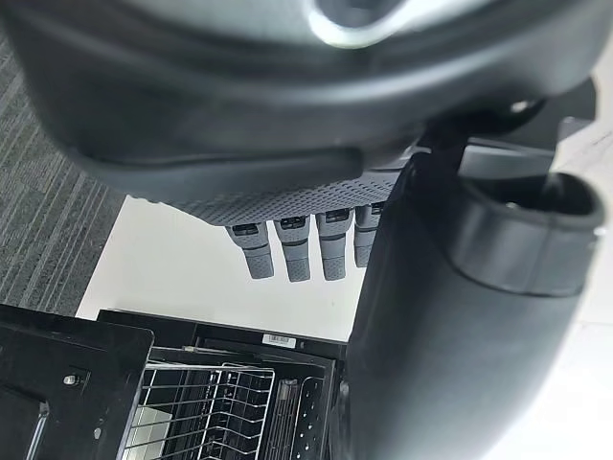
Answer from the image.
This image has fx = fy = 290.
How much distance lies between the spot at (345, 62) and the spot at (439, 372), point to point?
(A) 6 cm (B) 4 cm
(A) 6 cm
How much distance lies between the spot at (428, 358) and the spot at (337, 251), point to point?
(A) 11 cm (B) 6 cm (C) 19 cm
(A) 11 cm
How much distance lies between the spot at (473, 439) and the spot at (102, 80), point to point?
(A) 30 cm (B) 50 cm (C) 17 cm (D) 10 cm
(D) 10 cm
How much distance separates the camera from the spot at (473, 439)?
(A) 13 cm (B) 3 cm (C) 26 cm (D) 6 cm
(D) 6 cm
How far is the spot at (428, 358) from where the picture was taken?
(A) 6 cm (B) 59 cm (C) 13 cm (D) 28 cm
(A) 6 cm
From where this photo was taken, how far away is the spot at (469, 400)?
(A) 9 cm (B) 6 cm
(B) 6 cm
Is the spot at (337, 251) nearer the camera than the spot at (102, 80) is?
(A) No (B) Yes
(A) No
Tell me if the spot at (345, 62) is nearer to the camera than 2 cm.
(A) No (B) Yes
(A) No
